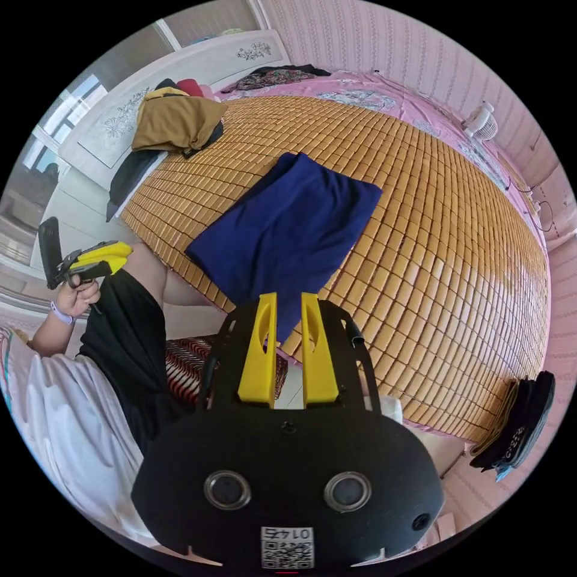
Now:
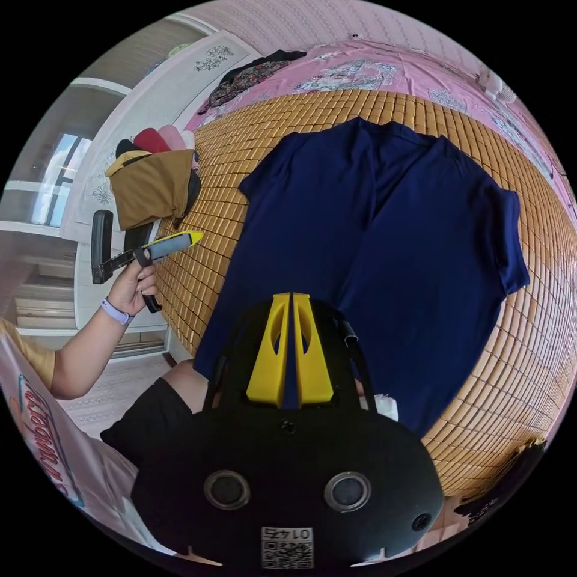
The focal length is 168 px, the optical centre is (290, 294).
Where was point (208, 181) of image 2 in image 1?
[231, 131]
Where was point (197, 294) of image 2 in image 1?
[198, 201]
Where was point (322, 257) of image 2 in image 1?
[328, 177]
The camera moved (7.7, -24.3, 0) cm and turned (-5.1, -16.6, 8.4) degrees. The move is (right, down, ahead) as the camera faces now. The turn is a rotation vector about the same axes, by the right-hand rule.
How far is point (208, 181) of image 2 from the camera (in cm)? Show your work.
Match in image 1: (231, 131)
Lens distortion: too large to triangulate
Depth ≈ 41.4 cm
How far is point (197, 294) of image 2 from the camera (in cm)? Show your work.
Match in image 1: (198, 201)
Lens distortion: too large to triangulate
Depth ≈ 39.3 cm
